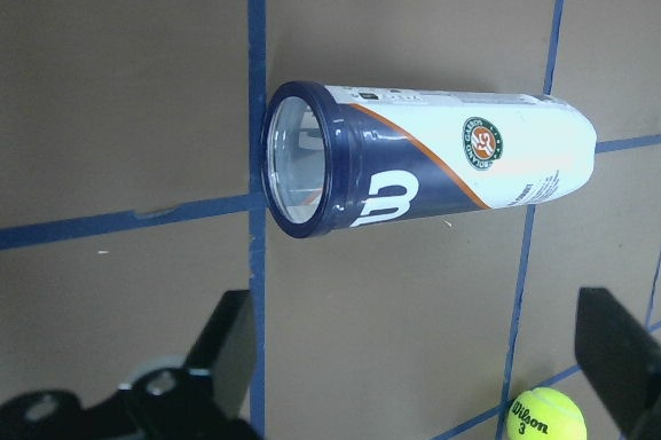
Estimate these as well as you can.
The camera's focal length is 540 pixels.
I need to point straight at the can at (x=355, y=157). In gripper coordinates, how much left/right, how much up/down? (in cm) left by 2.3cm, up by 2.6cm
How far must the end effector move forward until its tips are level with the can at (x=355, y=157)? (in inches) ~3.5in
